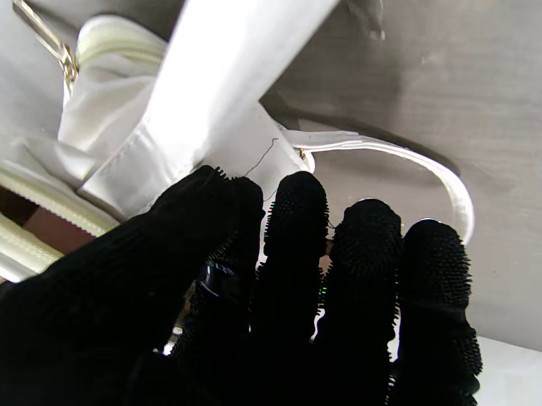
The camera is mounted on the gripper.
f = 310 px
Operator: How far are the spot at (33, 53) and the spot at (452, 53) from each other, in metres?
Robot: Looks like 0.199m.
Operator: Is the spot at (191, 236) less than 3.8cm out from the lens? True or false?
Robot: false
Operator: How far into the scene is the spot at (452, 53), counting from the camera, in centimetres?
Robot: Approximately 10.0cm.
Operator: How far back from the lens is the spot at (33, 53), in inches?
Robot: I'd say 6.5in.
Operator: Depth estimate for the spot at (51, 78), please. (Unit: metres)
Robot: Maybe 0.183m.
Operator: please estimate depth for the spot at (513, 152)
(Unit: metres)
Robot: Estimated at 0.129m.
